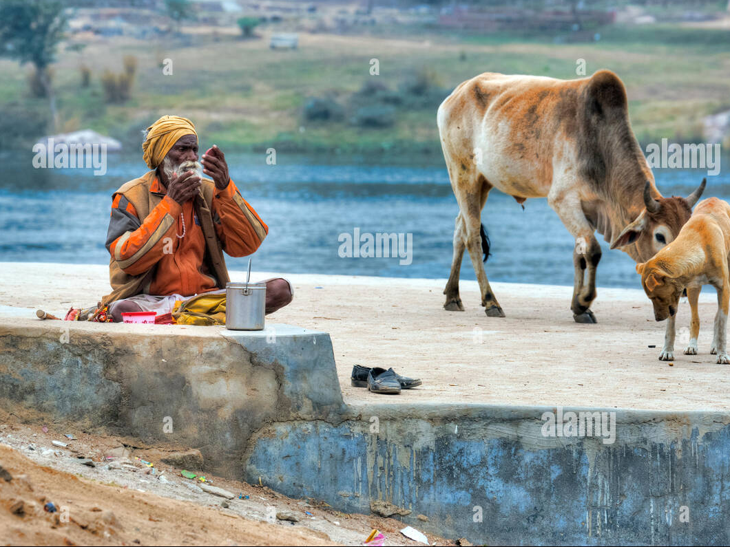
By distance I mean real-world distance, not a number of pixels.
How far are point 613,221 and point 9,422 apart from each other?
5743mm

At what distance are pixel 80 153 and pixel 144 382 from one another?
69.0m

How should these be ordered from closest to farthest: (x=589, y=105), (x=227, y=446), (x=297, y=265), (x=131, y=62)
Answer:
(x=227, y=446) < (x=589, y=105) < (x=297, y=265) < (x=131, y=62)

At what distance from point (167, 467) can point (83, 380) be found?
602 millimetres

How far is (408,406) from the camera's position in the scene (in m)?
5.64

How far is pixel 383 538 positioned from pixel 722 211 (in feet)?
11.9

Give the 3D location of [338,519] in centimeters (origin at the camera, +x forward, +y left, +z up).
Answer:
(557, 13, -122)

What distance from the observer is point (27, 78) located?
66489 millimetres

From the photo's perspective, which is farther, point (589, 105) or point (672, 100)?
point (672, 100)

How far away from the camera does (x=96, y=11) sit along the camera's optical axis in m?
72.4

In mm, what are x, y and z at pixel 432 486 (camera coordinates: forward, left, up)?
(5672, -342, -1077)

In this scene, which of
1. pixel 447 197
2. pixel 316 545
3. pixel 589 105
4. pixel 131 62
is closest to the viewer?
pixel 316 545

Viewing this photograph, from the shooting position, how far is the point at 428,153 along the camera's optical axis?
2630 inches

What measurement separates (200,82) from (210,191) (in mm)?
59609

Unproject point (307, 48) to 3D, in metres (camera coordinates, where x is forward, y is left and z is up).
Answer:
(66.35, 3.38, 13.25)

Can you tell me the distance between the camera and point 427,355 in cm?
758

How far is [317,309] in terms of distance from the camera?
9.73 meters

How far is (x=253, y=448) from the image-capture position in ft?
18.4

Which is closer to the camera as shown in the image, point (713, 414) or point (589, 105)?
point (713, 414)

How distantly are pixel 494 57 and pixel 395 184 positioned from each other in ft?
36.7

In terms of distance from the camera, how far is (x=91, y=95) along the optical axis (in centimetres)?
6620

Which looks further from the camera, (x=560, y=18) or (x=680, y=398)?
(x=560, y=18)

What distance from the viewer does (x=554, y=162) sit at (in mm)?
9935
